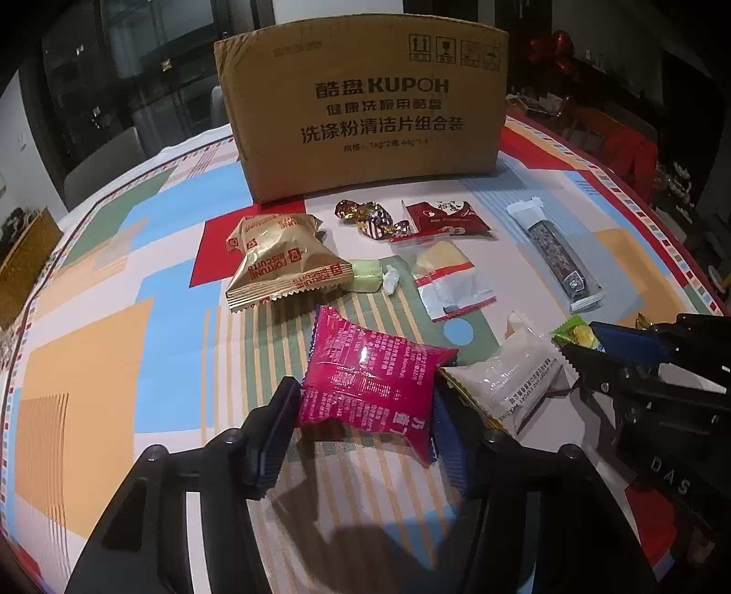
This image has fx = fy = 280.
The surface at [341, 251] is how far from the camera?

180 mm

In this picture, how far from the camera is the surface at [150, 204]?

282 mm

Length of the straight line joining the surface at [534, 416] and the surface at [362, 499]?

86 mm

